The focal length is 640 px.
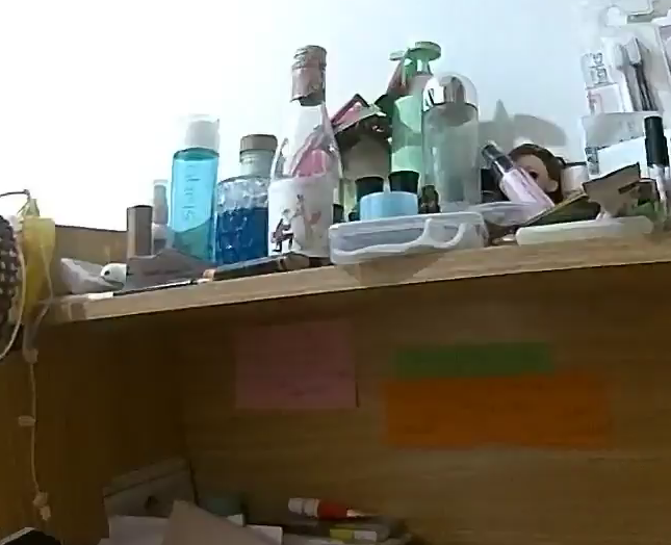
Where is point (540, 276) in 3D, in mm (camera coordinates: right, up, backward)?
(107, 0, -331)

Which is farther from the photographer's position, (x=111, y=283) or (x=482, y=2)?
(x=482, y=2)

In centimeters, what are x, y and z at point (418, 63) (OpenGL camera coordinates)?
(6.2, 18.1, -53.5)

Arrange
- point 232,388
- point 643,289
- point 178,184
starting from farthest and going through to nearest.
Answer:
point 232,388 → point 178,184 → point 643,289

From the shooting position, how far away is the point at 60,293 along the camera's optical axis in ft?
1.730

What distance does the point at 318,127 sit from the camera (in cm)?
44.8

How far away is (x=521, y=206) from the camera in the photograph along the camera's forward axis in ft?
1.379

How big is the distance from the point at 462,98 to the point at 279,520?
16.99 inches

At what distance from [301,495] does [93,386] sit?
0.238 meters

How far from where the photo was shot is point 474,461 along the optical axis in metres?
0.532

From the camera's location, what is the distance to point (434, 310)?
0.563 meters

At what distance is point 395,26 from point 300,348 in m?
0.337

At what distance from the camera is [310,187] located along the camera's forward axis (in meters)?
0.425

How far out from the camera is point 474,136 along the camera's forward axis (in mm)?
459

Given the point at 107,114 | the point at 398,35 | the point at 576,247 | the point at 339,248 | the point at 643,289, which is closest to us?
the point at 576,247

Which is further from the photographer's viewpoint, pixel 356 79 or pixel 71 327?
pixel 356 79

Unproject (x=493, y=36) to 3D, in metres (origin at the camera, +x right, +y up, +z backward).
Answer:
(0.134, 0.228, -0.572)

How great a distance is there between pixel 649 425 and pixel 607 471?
5.3cm

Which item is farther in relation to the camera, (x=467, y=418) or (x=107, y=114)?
(x=107, y=114)

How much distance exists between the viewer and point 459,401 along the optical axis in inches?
21.44

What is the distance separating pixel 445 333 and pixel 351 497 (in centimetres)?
18.5

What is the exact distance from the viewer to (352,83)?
0.644 metres

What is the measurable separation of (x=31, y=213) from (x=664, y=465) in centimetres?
58.8
